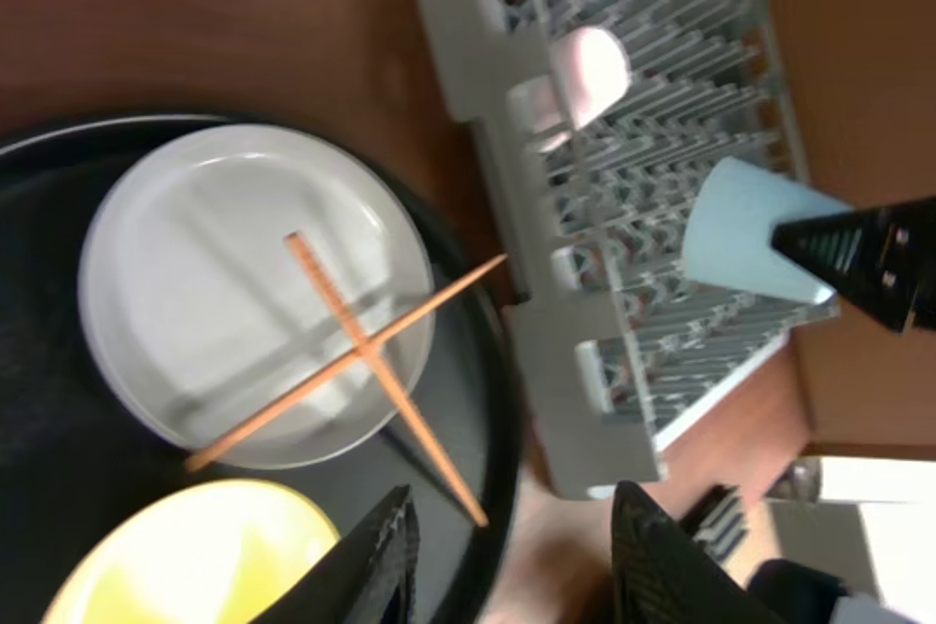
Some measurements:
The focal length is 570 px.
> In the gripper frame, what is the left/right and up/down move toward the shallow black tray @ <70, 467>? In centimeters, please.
Shift 20.0 cm to the left and 9.9 cm down.
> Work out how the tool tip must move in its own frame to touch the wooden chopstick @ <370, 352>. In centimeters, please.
Measured from the fingertips in the end effector's frame, the wooden chopstick @ <370, 352> lies 8.6 cm to the left, 9.1 cm down and 20.9 cm forward.
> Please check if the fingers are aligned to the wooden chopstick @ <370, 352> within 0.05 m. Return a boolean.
false
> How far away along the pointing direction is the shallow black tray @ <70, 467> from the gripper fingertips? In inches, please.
4.8 in or so.
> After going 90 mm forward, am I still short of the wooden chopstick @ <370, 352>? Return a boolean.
true
